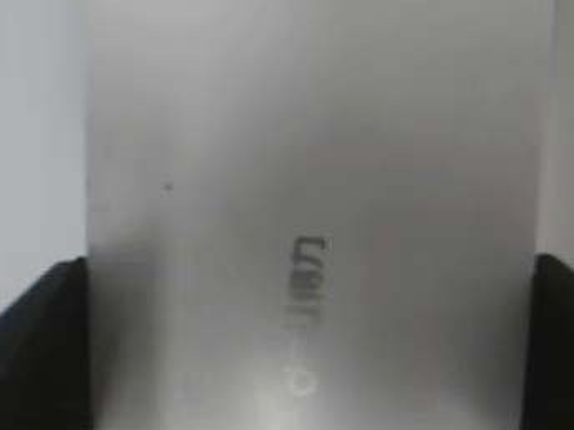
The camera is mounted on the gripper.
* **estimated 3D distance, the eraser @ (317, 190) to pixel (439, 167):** 0.017 metres
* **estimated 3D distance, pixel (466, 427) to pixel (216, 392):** 0.036 metres
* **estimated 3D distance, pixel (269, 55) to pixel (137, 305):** 0.040 metres
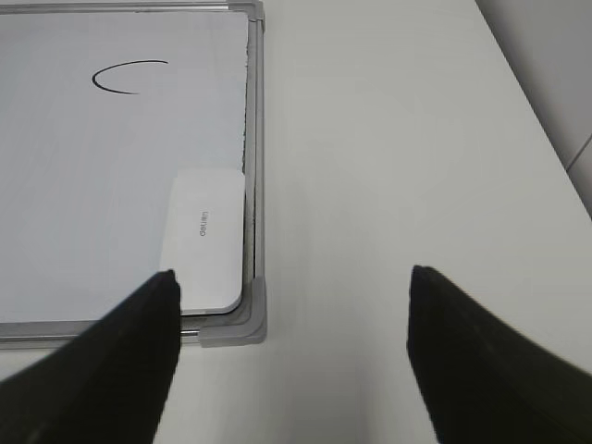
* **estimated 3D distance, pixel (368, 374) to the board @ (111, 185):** 0.276 metres
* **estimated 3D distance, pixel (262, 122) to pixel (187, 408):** 0.278 metres
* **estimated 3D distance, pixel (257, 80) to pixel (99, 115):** 0.171 metres
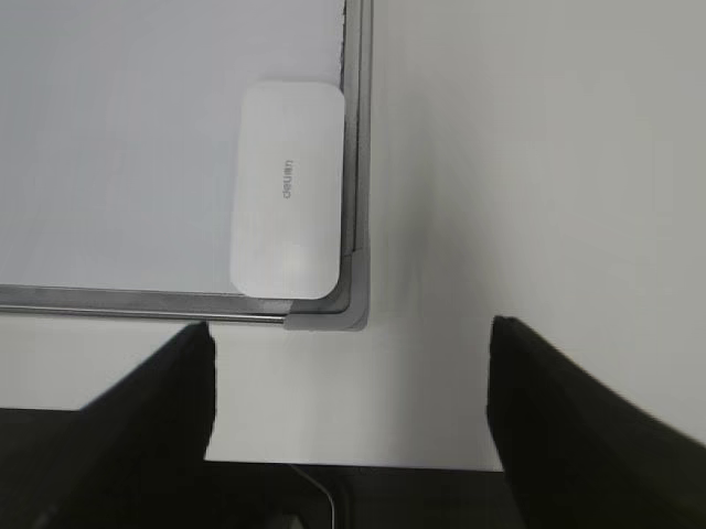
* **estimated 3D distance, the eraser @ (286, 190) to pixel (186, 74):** 0.120 metres
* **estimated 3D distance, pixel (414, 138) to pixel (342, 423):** 0.180 metres
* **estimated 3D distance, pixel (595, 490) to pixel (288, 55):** 0.332 metres
